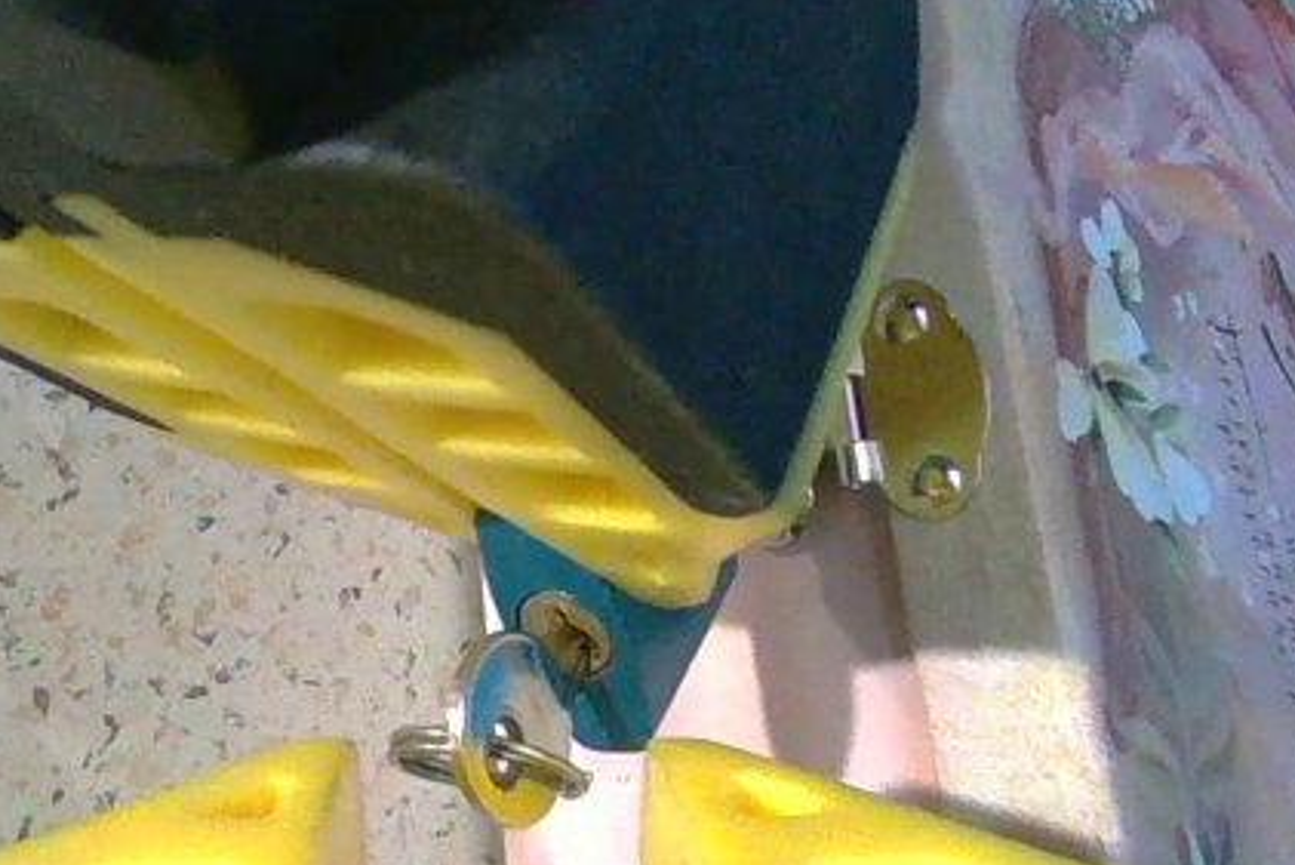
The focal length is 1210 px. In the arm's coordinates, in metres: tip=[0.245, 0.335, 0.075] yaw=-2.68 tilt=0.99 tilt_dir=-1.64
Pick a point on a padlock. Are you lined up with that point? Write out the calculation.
Padlock: at (650, 660)
Going straight down, the gripper lands at: (502, 798)
Gap right in the picture ≈ 0.012 m
Gap up in the picture ≈ 0.011 m
Picture right, in the arm's axes = (cos(yaw), sin(yaw)) = (cos(-2.68), sin(-2.68)) = (-0.895, -0.445)
Picture up, in the arm's axes = (-sin(yaw), cos(yaw)) = (0.445, -0.895)
Move = gap right · picture right + gap up · picture up = 0.012 · (-0.895, -0.445) + 0.011 · (0.445, -0.895) = (-0.006, -0.015) m
Target = tip + move = (0.245, 0.335) + (-0.006, -0.015) = (0.239, 0.320) m
Distance to move = √((-0.006)² + (-0.015)²) = 0.016 m
Lined up (within 0.02 m)? 0.016 < 0.02, so yes
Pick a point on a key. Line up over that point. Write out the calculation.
Key: at (502, 731)
Going straight down, the gripper lands at: (502, 798)
Gap right in the picture ≈ -0.001 m
Gap up in the picture ≈ 0.005 m
Picture right, in the arm's axes = (cos(yaw), sin(yaw)) = (cos(-2.68), sin(-2.68)) = (-0.895, -0.445)
Picture up, in the arm's axes = (-sin(yaw), cos(yaw)) = (0.445, -0.895)
Move = gap right · picture right + gap up · picture up = -0.001 · (-0.895, -0.445) + 0.005 · (0.445, -0.895) = (0.003, -0.004) m
Target = tip + move = (0.245, 0.335) + (0.003, -0.004) = (0.248, 0.331) m
Distance to move = √(0.003² + (-0.004)²) = 0.005 m
Lined up before moving (within 0.02 m)? 0.005 < 0.02, so yes
